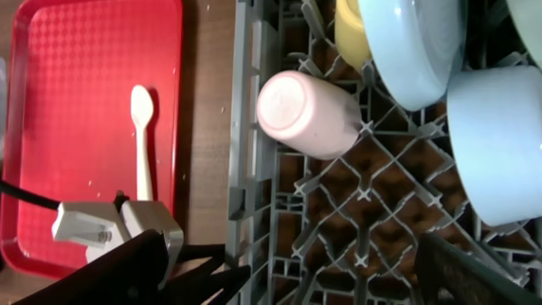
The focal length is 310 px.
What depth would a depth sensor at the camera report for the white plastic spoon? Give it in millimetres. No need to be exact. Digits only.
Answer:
397
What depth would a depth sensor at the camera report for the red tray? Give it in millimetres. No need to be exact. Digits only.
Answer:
434
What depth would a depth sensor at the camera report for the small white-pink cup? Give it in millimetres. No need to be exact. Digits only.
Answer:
237
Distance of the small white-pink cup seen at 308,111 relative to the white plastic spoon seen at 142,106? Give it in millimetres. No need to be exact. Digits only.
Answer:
260
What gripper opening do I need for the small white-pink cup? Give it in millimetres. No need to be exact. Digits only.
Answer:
61
